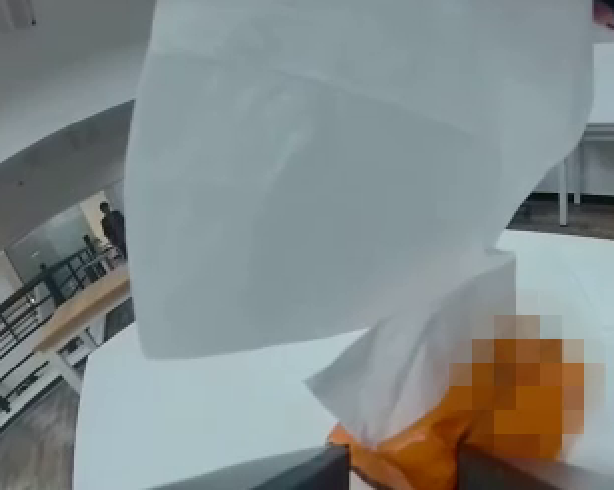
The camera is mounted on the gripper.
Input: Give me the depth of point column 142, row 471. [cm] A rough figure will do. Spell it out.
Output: twenty-three centimetres
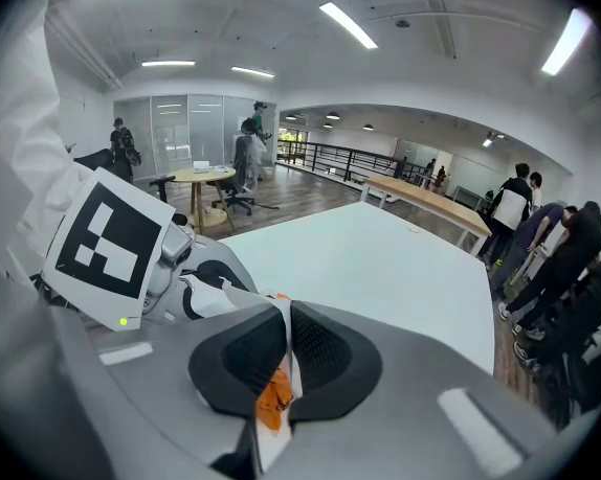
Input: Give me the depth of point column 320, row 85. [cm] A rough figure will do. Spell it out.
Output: two hundred eighty-seven centimetres
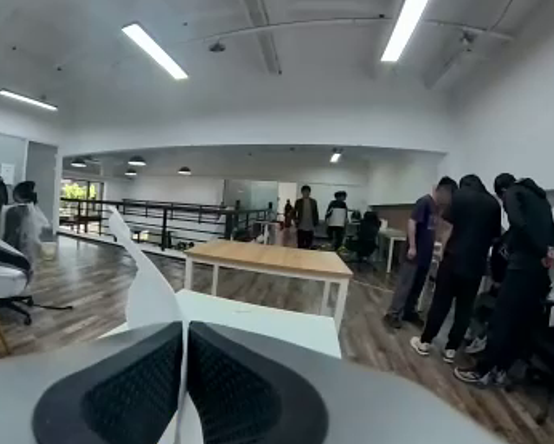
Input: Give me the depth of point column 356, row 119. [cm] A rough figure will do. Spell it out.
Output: three hundred thirty centimetres
